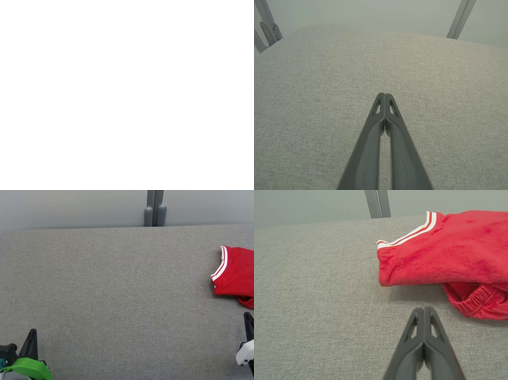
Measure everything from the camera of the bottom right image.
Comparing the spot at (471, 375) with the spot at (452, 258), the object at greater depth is the spot at (452, 258).
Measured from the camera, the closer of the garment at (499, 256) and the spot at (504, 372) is the spot at (504, 372).
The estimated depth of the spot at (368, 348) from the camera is 17 centimeters.
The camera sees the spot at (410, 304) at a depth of 20 centimeters.
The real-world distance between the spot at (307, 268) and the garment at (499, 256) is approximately 24 centimeters.
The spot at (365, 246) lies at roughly 30 centimeters from the camera.
